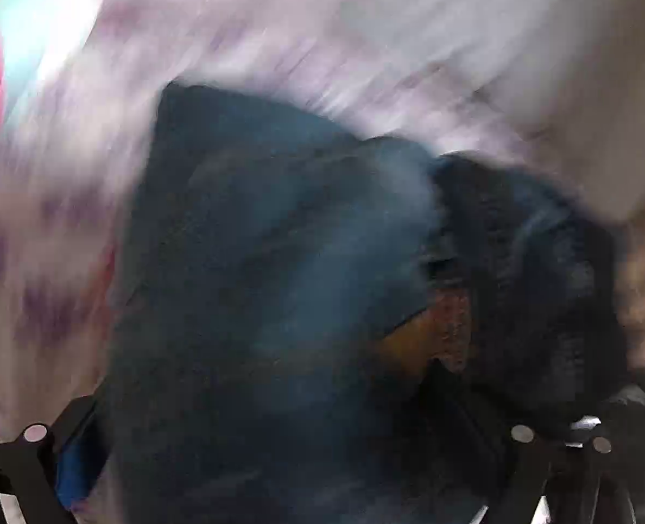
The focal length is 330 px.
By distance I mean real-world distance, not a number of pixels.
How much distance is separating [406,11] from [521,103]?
342 mm

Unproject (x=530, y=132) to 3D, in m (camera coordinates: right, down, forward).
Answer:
(0.483, -0.293, 0.612)

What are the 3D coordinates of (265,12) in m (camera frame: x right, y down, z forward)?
(-0.064, -0.342, 0.357)

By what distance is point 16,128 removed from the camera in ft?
0.591

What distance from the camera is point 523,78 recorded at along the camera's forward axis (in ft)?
1.641

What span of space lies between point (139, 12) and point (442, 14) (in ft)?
1.418

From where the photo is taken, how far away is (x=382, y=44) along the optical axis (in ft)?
1.364

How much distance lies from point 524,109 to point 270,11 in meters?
0.543

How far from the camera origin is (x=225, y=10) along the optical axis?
344 millimetres

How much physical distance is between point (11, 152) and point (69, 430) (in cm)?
25.4

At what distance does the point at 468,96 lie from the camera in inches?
20.20

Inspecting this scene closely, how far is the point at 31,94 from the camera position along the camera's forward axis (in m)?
0.201

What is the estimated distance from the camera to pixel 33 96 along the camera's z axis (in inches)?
7.94

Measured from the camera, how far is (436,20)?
388 mm

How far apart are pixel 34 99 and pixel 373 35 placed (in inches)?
17.35

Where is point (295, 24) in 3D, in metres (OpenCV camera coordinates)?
(-0.025, -0.330, 0.377)

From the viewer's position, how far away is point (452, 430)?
0.081 metres
